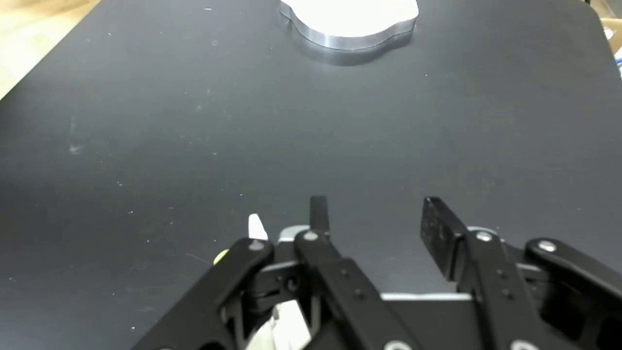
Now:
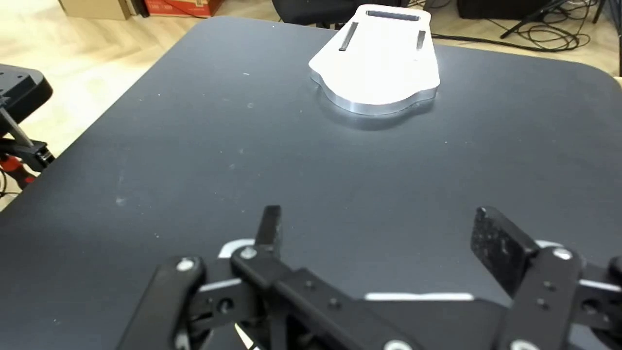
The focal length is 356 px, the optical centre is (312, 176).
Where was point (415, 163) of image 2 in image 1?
[396, 97]
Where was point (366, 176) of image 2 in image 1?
[345, 112]
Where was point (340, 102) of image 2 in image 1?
[313, 36]
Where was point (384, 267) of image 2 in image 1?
[368, 203]
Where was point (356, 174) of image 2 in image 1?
[335, 111]
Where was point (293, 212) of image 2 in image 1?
[270, 153]
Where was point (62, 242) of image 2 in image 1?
[11, 196]
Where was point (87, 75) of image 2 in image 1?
[30, 31]
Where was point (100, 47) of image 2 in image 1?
[42, 1]
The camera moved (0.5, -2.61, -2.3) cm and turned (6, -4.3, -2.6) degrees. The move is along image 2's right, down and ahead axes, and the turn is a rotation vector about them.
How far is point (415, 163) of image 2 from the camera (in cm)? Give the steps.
Match in image 1: (396, 97)
Lens distortion: small
With the camera's turn undone = (396, 97) rotated by (-6, 4.3, 2.6) degrees = (426, 139)
Disparity in y = 139 - 163 = -24 px
Pixels from centre = 139 - 176 = -37 px
Depth = (focal length * move down - pixels from centre * move ahead) / disparity = (356 * (-2.61) - (-37) * (-2.3)) / (-24) = (-929.16 - 85.1) / (-24) = -1014.26 / (-24) = 42.3 cm
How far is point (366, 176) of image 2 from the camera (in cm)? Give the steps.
Match in image 1: (345, 112)
Lens distortion: small
With the camera's turn undone = (345, 112) rotated by (-6, 4.3, 2.6) degrees = (374, 152)
Disparity in y = 152 - 176 = -24 px
Pixels from centre = 152 - 176 = -24 px
Depth = (focal length * move down - pixels from centre * move ahead) / disparity = (356 * (-2.61) - (-24) * (-2.3)) / (-24) = (-929.16 - 55.2) / (-24) = -984.36 / (-24) = 41.0 cm
